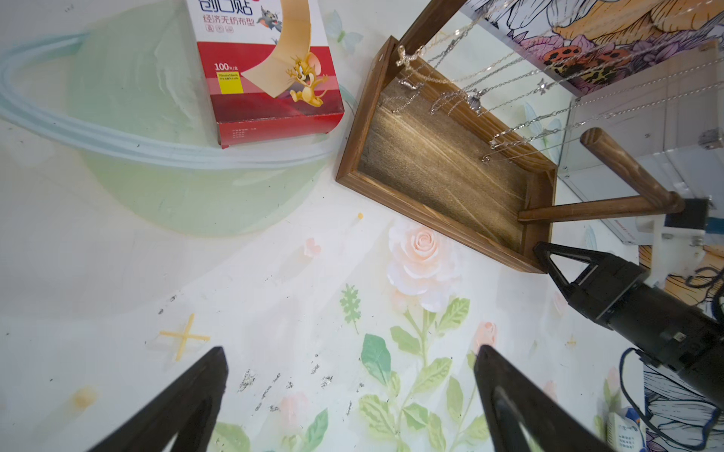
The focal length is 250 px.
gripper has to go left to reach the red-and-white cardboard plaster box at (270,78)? Yes
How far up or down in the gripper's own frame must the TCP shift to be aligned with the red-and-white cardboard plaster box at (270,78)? Up 90 mm
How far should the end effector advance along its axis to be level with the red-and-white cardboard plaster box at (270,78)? 161 mm
